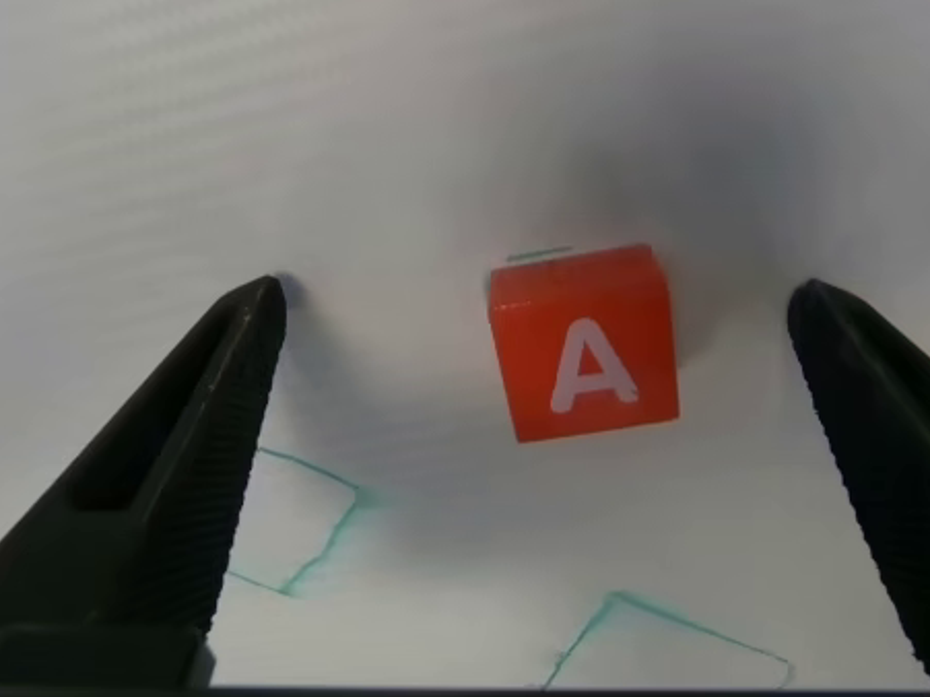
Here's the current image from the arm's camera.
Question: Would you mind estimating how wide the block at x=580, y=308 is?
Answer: ~3 cm.

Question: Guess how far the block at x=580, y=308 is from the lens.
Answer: ~11 cm.

